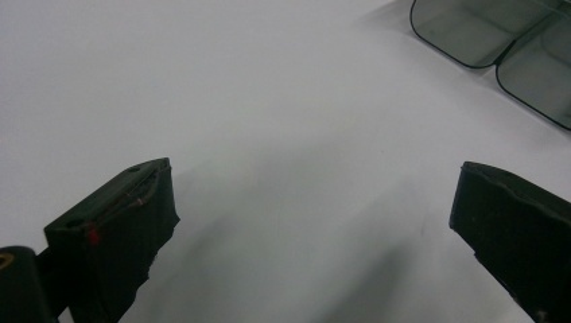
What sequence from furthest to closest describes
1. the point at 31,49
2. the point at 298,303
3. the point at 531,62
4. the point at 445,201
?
the point at 531,62 → the point at 31,49 → the point at 445,201 → the point at 298,303

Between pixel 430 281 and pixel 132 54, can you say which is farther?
pixel 132 54

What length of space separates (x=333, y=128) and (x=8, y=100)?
0.153m

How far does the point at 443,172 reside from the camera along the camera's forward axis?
13.2 centimetres

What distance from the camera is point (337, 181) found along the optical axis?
0.126 m

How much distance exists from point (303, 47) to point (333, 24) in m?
0.033

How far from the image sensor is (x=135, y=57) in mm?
158

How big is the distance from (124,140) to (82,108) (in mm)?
30

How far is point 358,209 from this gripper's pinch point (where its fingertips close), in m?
0.024

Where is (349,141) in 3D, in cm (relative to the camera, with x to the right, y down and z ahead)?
(3.0, -0.9, 13.8)

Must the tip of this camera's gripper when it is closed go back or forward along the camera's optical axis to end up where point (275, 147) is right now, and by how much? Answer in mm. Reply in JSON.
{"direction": "forward", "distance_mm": 19}

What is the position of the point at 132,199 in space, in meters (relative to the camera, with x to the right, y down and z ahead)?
(-0.035, 0.009, 0.067)

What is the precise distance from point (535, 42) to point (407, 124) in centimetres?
12.7

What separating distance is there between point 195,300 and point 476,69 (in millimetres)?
193

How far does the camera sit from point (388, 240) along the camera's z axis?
0.113 m

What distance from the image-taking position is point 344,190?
123mm

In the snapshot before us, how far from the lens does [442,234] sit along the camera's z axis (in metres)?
0.116

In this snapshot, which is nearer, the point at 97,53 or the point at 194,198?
the point at 194,198

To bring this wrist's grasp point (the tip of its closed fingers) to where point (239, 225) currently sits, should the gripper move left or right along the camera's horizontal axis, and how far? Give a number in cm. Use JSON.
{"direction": "left", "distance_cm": 2.7}

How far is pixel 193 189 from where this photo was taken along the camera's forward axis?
11.9 cm

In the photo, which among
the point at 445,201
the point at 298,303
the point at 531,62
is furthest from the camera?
the point at 531,62

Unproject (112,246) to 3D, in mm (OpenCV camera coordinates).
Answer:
(-36, 18, 60)

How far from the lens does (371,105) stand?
0.496 ft

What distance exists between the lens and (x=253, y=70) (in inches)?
6.27

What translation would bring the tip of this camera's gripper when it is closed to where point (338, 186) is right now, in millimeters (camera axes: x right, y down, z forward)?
(13, 3, 11)

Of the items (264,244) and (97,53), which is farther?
(97,53)
